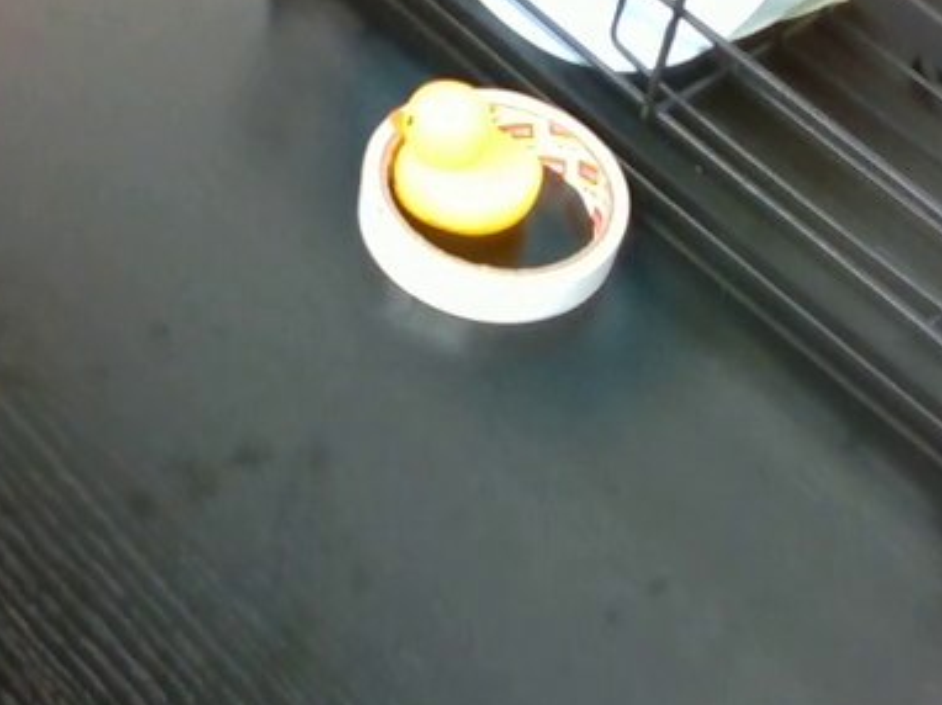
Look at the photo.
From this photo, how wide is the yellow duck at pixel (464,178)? about 0.055 m
